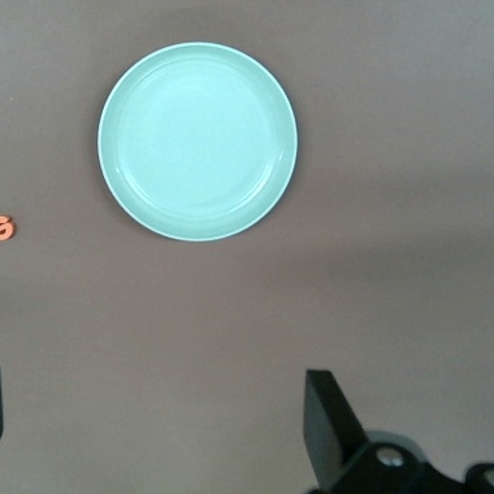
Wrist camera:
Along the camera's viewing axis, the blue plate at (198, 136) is 53.4 cm out.
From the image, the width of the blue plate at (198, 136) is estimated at 19.7 cm.
